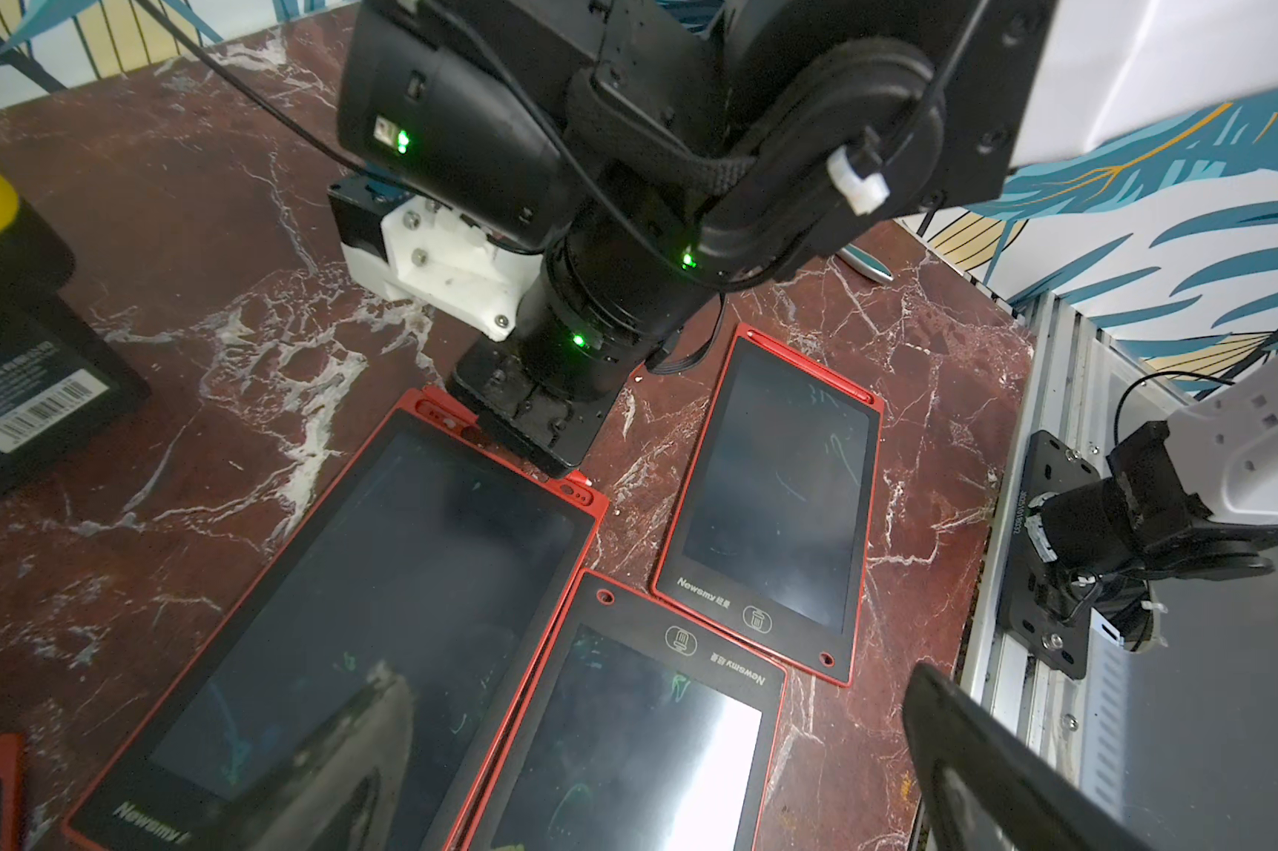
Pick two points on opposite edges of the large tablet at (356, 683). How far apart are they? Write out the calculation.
Actual size ≈ 14.5 cm
Endpoints: (245, 594), (478, 781)
Apparent size = √((478 − 245)² + (781 − 594)²) = 299 px
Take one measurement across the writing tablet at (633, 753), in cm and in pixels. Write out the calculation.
Actual size ≈ 14.1 cm
Endpoints: (523, 707), (759, 806)
Apparent size = √((759 − 523)² + (806 − 707)²) = 256 px
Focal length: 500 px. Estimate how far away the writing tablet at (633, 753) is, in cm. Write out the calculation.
Depth = focal length × actual size / apparent size = 500 × 14.1 / 256 = 27.5 cm
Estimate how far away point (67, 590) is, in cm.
23.1
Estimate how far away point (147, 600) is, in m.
0.238
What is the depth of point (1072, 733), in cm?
35.6
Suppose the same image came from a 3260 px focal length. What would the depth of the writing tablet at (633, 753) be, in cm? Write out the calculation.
Depth = focal length × actual size / apparent size = 3260 × 14.1 / 256 = 179.6 cm
